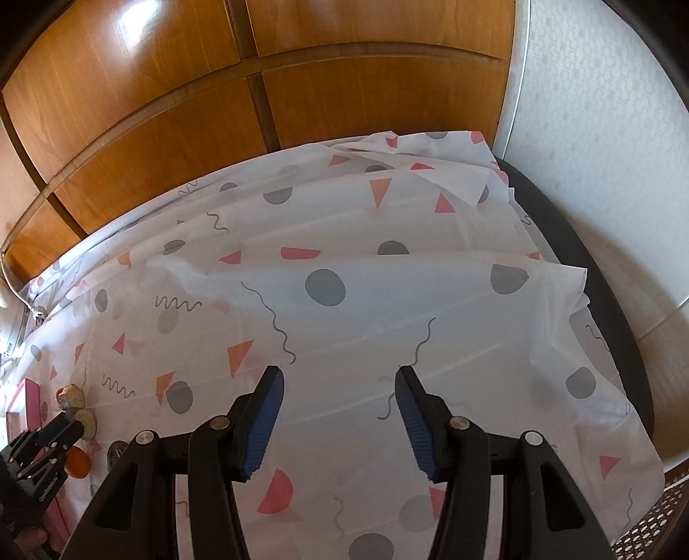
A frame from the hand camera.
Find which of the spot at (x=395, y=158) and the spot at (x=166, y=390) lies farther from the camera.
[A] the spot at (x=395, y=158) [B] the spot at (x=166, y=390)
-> [A]
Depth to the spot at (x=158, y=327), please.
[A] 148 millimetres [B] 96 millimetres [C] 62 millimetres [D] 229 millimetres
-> [D]
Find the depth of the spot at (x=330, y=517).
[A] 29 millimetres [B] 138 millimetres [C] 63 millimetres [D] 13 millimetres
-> [B]
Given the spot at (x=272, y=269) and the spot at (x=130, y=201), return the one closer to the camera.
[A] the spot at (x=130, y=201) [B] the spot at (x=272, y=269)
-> [B]
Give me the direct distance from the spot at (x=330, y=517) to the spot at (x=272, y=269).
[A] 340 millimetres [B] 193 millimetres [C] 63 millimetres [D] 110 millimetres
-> [B]
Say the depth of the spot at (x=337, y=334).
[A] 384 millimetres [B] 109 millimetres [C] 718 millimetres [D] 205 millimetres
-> [D]
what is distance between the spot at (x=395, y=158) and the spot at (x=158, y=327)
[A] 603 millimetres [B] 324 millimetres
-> [B]
